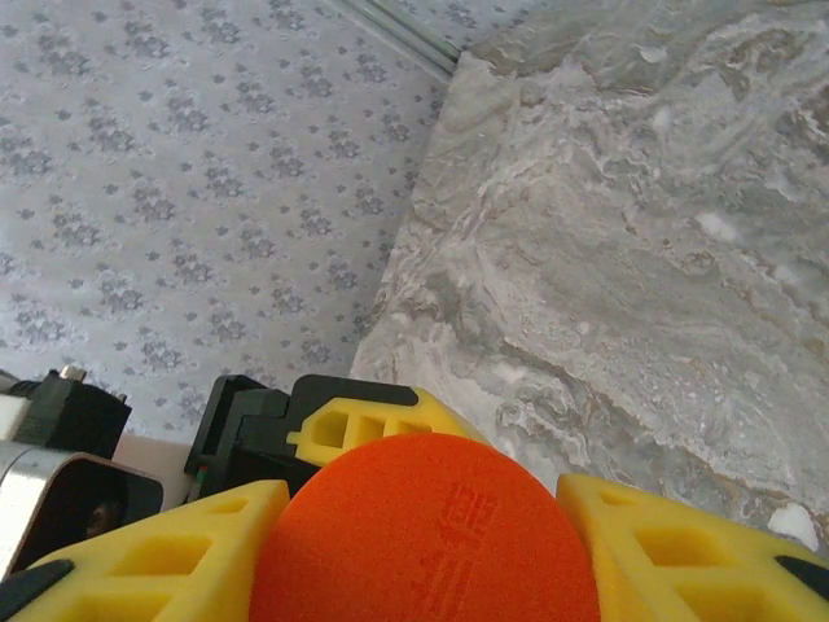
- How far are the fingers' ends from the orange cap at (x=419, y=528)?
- The Euclidean distance from the gripper fingertips to the orange cap at (x=419, y=528) is 2.0 centimeters.
